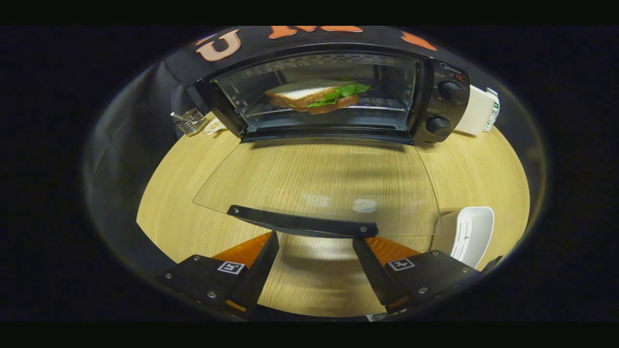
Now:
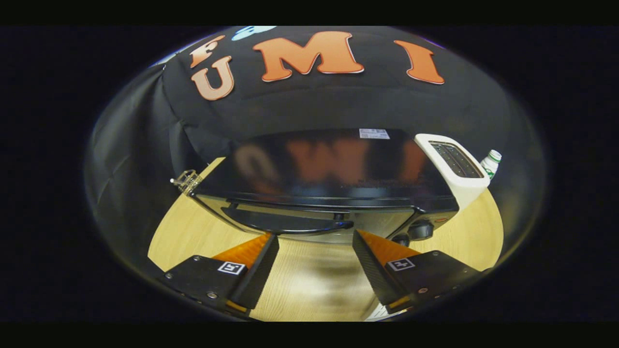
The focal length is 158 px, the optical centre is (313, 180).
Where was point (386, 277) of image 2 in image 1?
on the gripper
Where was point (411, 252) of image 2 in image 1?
on the gripper
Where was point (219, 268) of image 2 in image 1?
on the gripper
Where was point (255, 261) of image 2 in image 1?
on the gripper
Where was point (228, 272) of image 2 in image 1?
on the gripper
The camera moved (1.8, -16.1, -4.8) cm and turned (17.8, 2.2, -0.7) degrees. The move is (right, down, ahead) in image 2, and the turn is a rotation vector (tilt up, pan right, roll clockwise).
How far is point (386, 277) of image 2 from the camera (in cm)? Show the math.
Match in image 1: it moves with the camera, so can't triangulate
Depth ≈ 6.6 cm
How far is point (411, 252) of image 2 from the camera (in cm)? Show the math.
Match in image 1: it moves with the camera, so can't triangulate
Depth ≈ 9.0 cm
